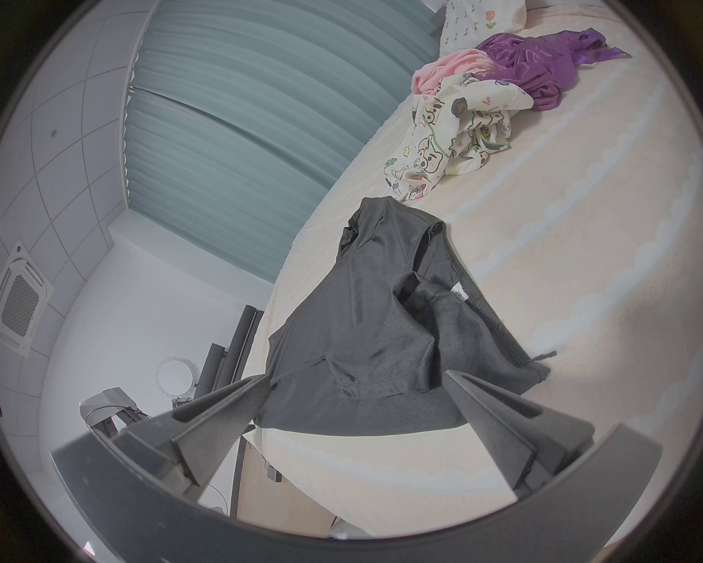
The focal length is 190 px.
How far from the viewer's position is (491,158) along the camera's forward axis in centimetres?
17.0

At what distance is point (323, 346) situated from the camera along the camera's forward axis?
0.308 m

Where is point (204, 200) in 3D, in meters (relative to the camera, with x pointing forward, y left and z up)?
(1.649, 1.596, 0.880)

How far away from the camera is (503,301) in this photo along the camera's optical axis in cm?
11.7

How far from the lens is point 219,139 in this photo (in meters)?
1.193

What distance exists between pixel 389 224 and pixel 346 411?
0.261 meters

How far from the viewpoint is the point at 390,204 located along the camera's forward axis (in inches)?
11.03

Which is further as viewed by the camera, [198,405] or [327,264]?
[327,264]

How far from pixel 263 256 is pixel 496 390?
100.68 inches

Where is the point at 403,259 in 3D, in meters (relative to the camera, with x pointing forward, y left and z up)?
(0.229, -0.065, 0.027)

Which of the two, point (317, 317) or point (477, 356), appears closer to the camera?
point (477, 356)

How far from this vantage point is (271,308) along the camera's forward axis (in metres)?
0.967

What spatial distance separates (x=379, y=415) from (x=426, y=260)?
165mm

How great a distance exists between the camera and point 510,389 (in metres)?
0.085

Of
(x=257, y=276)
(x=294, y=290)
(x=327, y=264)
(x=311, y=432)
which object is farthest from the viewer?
(x=257, y=276)

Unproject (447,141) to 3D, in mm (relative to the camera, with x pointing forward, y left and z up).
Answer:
(177, -113, 165)

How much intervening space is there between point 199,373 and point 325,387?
8.208 ft

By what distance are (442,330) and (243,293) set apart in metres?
2.675

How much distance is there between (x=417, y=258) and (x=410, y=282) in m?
0.048

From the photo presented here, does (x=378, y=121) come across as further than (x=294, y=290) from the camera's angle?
Yes

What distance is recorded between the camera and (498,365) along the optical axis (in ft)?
0.321

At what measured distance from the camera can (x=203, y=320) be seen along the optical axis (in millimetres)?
1969

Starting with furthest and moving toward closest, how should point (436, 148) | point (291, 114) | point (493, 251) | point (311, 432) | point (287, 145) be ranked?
point (287, 145) → point (291, 114) → point (311, 432) → point (436, 148) → point (493, 251)
